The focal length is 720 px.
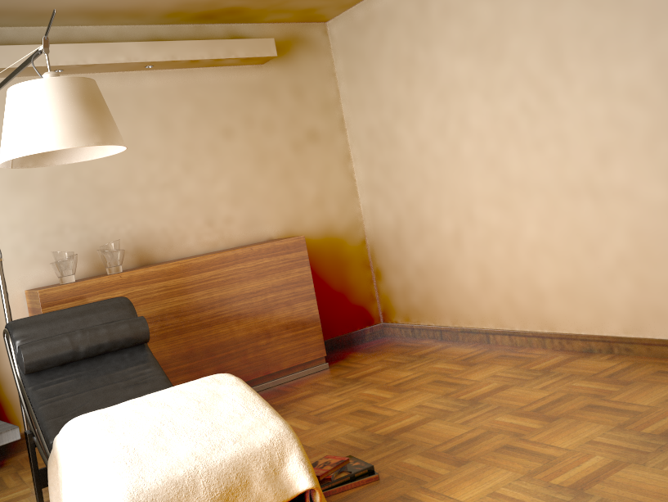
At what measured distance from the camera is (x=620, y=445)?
2682mm

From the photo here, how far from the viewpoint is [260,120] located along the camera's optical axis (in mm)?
5185

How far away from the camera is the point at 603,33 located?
3523mm

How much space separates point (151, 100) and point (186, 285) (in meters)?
1.30

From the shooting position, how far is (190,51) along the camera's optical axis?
15.3 feet

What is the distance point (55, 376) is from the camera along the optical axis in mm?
3297

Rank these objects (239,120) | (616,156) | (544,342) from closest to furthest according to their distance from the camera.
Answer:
(616,156) → (544,342) → (239,120)

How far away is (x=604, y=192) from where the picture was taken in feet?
12.2

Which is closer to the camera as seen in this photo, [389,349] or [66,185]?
[66,185]

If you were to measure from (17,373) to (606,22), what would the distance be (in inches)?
128

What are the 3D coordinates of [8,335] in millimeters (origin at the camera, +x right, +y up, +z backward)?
(-1485, -380, -3391)

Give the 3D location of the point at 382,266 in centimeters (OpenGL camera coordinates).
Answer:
(37, -12, -553)

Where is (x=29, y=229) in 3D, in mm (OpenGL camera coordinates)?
(-1808, 131, -4357)

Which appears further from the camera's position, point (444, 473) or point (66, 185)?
point (66, 185)

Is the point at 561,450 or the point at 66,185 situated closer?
the point at 561,450

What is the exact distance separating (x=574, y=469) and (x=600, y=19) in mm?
2207

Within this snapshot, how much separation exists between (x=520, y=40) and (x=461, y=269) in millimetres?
1551

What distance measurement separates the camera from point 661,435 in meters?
2.70

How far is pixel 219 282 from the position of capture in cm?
450

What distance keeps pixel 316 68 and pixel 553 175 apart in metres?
2.23

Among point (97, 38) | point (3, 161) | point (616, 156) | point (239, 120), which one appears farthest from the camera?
point (239, 120)

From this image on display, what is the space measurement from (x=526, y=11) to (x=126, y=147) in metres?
2.38

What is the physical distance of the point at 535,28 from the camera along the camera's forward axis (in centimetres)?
387
